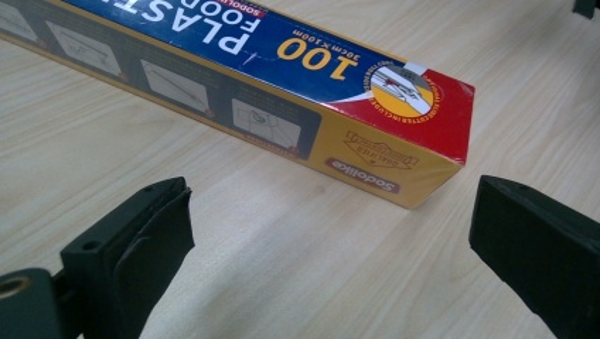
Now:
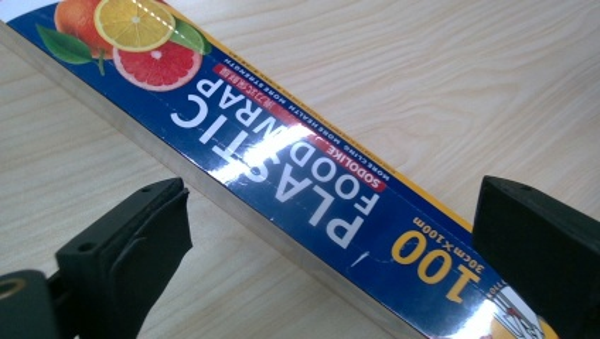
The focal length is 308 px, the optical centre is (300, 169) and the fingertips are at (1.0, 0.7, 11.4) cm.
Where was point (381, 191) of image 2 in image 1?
[262, 17]
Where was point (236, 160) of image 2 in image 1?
[135, 8]
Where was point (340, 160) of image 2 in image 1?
[224, 1]
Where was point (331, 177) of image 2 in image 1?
[218, 12]
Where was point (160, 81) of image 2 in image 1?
out of view
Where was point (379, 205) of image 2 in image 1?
[262, 25]
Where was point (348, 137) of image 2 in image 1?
out of view
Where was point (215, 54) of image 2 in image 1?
out of view
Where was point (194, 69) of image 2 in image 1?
out of view
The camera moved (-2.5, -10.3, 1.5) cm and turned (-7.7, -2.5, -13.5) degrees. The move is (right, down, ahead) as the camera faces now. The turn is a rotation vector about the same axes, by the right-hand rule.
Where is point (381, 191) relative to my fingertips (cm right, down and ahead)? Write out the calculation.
In image 1: (262, 17)
Lens distortion: small
Corrected for the turn = (262, 17) rotated by (7.7, 2.5, 13.5) degrees = (317, -41)
Parallax in y = -41 - 191 = -232 px
Pixels from centre = -41 - 169 = -210 px
Depth = (focal length * move down - pixels from centre * move ahead) / parallax = (308 * (-10.3) - (-210) * 1.5) / (-232) = (-3172.4 - (-315)) / (-232) = -2857.4 / (-232) = 12.3 cm
Right of the camera = (x - centre x) * depth / focal length = (381 - 300) * 12.3 / 308 = 3.2 cm
Down from the camera = (y - centre y) * depth / focal length = (191 - 169) * 12.3 / 308 = 0.9 cm
From the fingertips = (right, down, depth) - fingertips = (3.2, 0.9, 12.3) - (1.0, 0.7, 11.4) = (2.2, 0.2, 0.9) cm
Between the fingers? maybe
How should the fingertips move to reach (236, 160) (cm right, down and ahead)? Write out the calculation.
In image 1: (135, 8)
Lens distortion: small
Corrected for the turn = (135, 8) rotated by (7.7, 2.5, 13.5) degrees = (187, -81)
Parallax in y = -81 - 160 = -241 px
Pixels from centre = -81 - 169 = -250 px
Depth = (focal length * move down - pixels from centre * move ahead) / parallax = (308 * (-10.3) - (-250) * 1.5) / (-241) = (-3172.4 - (-375)) / (-241) = -2797.4 / (-241) = 11.6 cm
Right of the camera = (x - centre x) * depth / focal length = (236 - 300) * 11.6 / 308 = -2.4 cm
Down from the camera = (y - centre y) * depth / focal length = (160 - 169) * 11.6 / 308 = -0.3 cm
From the fingertips = (right, down, depth) - fingertips = (-2.4, -0.3, 11.6) - (1.0, 0.7, 11.4) = (-3.4, -1.0, 0.2) cm
Between the fingers? maybe
